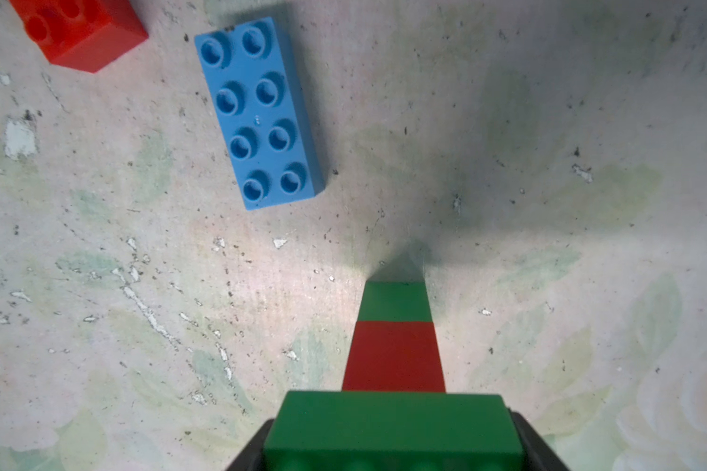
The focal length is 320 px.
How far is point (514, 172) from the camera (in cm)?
15.2
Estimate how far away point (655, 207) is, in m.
0.154
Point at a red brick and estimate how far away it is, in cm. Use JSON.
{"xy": [394, 355], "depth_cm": 11.6}
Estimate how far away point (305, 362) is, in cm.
18.4
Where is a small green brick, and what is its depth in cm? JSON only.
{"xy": [395, 301], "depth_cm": 15.0}
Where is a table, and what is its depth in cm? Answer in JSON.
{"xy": [613, 150], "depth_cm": 14.8}
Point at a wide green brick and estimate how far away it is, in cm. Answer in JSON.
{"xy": [394, 424], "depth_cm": 7.6}
